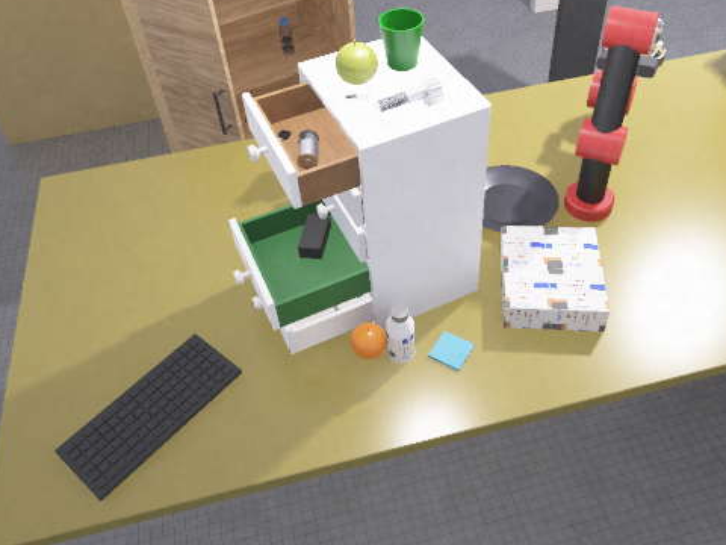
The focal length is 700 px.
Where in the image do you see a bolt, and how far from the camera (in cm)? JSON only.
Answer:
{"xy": [424, 94], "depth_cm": 103.9}

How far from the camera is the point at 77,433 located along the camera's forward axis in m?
1.226

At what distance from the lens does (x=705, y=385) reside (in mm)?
2006

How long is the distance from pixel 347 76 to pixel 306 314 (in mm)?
417

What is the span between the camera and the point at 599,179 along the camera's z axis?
1.414 metres

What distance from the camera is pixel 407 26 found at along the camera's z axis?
112.3 centimetres

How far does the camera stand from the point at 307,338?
1.289 m

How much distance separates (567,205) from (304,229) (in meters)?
0.573

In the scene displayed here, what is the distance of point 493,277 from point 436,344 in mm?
202

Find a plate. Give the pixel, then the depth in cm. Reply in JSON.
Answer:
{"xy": [518, 199], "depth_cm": 153.7}

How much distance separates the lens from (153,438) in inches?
47.49

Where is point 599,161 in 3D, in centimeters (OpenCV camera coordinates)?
(47.3, -22.2, 137.9)

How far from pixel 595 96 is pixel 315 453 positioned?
0.891 meters

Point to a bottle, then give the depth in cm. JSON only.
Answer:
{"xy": [400, 335], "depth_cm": 122.2}

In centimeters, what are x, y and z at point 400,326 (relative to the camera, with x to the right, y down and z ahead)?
(6.4, 9.1, 121.5)

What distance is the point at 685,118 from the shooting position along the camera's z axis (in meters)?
1.687

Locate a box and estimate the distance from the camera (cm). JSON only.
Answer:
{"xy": [552, 279], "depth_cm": 131.0}

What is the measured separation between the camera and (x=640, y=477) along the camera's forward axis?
6.067 feet
